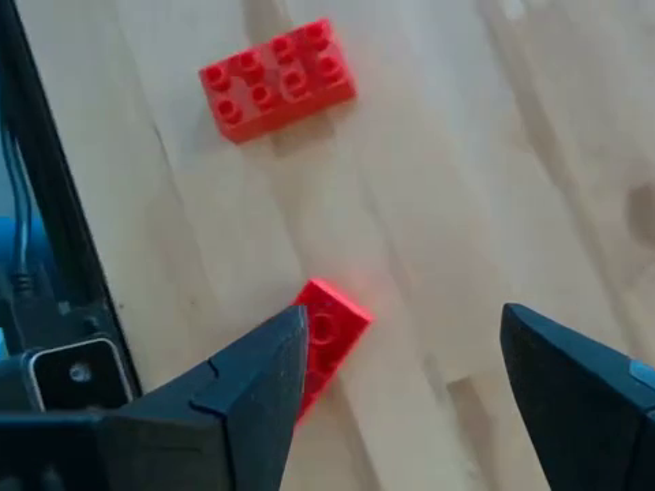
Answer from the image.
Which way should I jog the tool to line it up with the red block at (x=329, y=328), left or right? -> Left
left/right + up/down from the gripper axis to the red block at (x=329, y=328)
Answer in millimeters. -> 27 mm left and 41 mm down
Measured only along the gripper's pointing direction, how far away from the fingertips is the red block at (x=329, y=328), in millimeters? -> 66 mm
